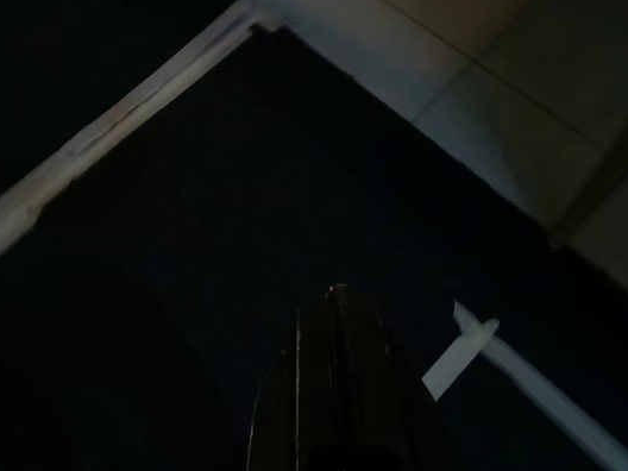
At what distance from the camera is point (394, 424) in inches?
2.88

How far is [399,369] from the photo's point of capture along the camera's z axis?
0.084 meters

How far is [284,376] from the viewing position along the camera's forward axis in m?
0.082

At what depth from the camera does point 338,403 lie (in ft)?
0.247

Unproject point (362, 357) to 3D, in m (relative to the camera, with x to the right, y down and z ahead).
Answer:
(0.008, 0.021, 0.084)

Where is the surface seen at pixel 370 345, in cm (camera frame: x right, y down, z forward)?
(1.0, 1.9, 8.7)

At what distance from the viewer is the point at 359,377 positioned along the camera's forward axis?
0.079 meters

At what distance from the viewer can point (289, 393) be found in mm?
79

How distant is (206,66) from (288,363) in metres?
0.526

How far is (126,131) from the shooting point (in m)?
0.513

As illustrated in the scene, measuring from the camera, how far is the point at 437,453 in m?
0.073

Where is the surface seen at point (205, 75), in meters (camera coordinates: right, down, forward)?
(-0.125, -0.184, 0.541)

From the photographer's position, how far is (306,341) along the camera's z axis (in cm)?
8.9
